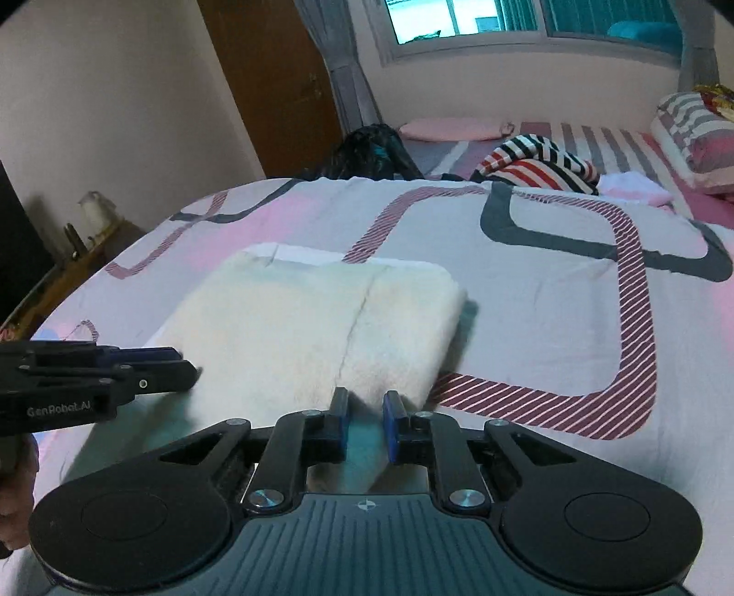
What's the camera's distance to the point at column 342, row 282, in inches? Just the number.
7.0
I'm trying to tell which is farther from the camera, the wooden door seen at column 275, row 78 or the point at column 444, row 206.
wooden door seen at column 275, row 78
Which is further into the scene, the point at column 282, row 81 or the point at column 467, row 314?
point at column 282, row 81
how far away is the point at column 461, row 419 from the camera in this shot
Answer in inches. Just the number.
6.1
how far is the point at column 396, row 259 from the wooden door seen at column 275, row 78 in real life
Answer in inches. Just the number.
80.2
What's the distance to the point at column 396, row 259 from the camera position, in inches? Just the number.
10.3
